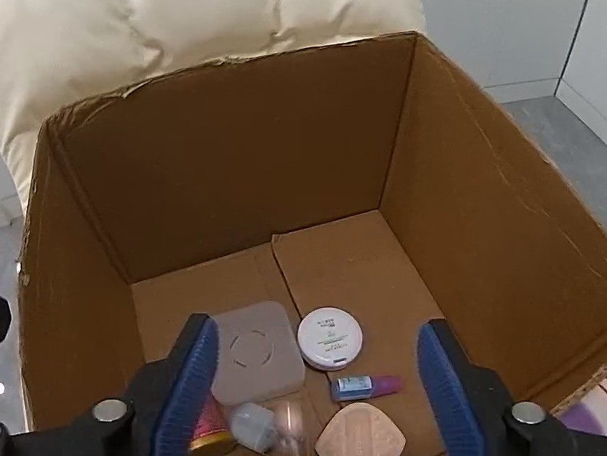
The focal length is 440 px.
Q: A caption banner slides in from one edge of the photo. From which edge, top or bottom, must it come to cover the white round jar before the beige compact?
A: top
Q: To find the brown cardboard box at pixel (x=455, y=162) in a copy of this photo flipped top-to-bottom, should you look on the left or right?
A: right
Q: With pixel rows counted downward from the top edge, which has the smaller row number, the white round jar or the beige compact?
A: the white round jar
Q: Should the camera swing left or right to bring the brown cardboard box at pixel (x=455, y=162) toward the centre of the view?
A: right
